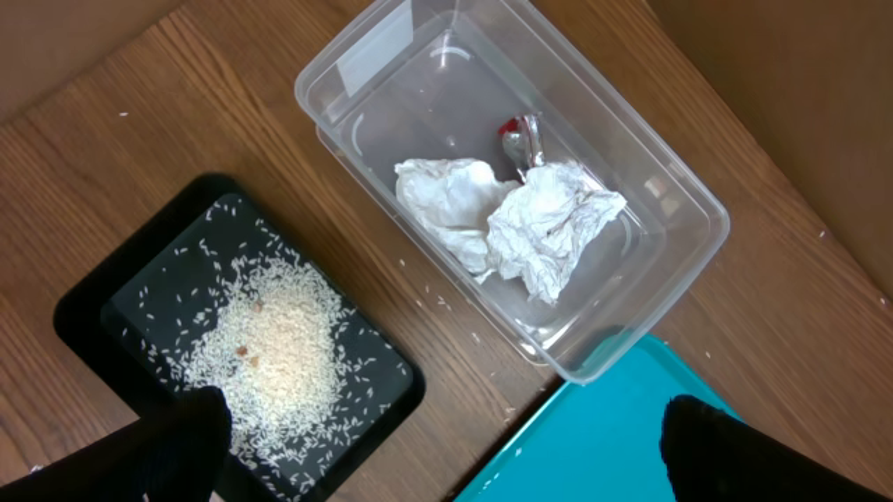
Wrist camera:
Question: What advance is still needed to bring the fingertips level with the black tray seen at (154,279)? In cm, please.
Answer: roughly 28.1 centimeters

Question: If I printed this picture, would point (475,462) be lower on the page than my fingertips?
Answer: yes

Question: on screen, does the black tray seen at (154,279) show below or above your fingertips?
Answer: above

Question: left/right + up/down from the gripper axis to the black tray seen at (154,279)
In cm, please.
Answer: 26.5 centimeters to the left, 12.8 centimeters down

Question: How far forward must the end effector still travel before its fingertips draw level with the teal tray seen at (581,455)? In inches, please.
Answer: roughly 9.1 inches

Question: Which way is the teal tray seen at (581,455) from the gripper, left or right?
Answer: right

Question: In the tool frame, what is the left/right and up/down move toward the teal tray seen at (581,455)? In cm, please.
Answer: 12.7 centimeters to the right, 29.0 centimeters down

